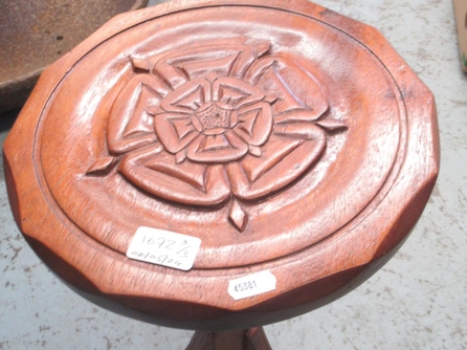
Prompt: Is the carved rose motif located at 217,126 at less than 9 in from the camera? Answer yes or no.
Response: No.

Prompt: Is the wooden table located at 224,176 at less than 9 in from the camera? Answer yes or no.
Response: No.

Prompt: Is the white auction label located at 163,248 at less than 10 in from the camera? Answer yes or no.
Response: No.

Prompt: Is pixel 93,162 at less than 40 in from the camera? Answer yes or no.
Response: Yes.

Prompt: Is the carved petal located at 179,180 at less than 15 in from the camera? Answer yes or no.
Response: No.

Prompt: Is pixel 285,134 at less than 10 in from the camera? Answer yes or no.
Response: No.

